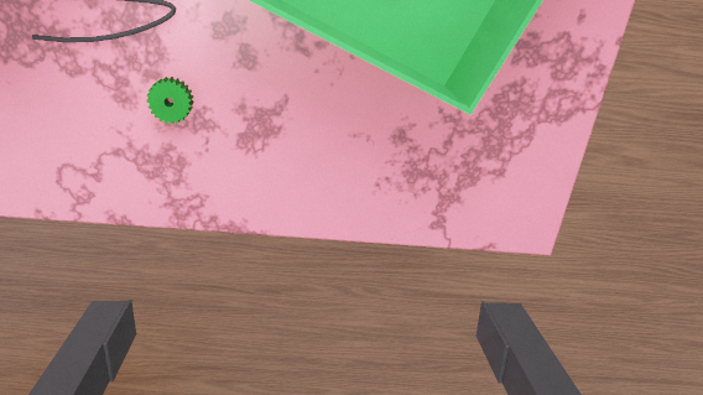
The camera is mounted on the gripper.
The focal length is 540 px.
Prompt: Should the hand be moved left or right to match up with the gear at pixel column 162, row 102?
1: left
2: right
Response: 1

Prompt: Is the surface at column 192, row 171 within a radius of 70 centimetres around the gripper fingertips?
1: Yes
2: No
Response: 1

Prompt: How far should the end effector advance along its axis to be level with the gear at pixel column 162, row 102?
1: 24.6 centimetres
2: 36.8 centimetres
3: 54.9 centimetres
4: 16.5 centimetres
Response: 1

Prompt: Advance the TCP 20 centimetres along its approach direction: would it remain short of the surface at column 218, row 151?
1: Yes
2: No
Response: 1

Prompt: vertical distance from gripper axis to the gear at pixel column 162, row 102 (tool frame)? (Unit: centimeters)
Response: up: 1.1 centimetres

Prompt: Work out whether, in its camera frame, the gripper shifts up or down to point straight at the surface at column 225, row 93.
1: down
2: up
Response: 2

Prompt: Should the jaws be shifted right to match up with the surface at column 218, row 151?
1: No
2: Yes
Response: 1

